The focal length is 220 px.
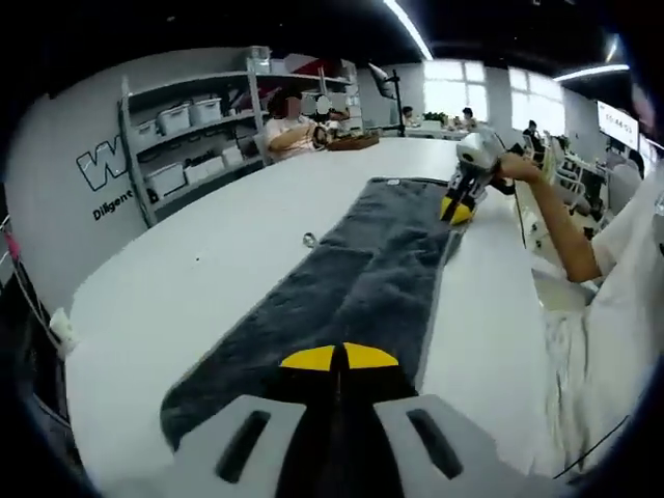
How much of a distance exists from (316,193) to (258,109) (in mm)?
2216

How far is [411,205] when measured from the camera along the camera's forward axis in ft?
1.475

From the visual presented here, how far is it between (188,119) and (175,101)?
0.782 meters

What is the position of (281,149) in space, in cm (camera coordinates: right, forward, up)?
(-38.7, 141.7, 70.2)

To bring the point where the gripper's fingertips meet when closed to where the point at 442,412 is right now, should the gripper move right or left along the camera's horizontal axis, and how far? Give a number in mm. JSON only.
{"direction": "right", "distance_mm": 35}

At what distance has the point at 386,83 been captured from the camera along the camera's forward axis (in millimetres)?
1685

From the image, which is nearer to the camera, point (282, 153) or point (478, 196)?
point (478, 196)

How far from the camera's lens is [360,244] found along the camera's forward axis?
35.5 cm

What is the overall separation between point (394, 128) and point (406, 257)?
2085mm

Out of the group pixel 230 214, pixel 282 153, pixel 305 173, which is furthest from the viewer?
pixel 282 153

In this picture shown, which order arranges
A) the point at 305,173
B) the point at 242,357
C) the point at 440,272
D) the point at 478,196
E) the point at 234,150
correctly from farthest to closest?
the point at 234,150
the point at 305,173
the point at 478,196
the point at 440,272
the point at 242,357

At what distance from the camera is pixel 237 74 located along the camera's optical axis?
1.703m

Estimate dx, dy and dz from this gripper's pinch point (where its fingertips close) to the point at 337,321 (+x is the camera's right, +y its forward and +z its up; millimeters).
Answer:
(4, 106, -29)

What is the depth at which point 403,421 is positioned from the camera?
0.047m

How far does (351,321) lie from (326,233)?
20.6cm

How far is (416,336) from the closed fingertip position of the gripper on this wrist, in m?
0.115

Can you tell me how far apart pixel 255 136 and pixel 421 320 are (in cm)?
195.1

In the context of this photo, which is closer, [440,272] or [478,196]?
[440,272]

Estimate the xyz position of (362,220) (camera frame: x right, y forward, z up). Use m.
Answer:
(0.052, 0.427, 0.055)

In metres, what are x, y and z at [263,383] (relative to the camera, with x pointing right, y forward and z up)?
(-0.069, 0.171, -0.128)

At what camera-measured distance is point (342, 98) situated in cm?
354.0

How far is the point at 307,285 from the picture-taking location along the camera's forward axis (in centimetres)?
28.7

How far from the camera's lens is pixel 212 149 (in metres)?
2.335

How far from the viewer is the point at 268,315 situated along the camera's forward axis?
0.248m

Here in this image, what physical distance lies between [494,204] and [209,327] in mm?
631

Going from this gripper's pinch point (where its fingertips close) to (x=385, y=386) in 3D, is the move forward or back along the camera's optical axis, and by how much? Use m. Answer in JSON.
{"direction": "back", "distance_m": 0.058}

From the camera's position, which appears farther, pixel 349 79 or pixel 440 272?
pixel 349 79
